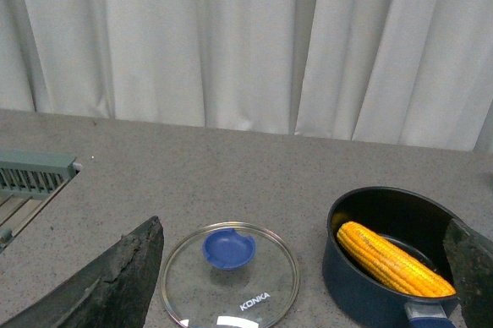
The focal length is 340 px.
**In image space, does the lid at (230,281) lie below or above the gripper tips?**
The lid at (230,281) appears below the gripper tips in the image.

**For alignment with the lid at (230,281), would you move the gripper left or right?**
left

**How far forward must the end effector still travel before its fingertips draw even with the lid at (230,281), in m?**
0.209 m or so.

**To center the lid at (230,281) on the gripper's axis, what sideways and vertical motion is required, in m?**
Move 0.059 m to the left and 0.259 m down.

